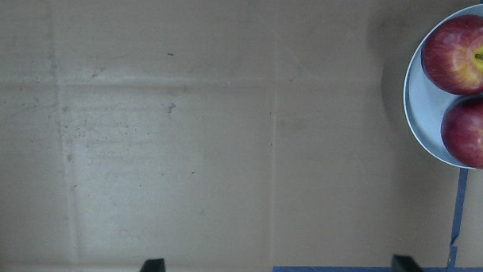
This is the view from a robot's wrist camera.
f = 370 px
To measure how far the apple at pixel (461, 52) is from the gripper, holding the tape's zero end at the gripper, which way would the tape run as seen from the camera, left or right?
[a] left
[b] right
[b]
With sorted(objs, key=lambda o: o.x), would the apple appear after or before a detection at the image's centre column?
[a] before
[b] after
[b]
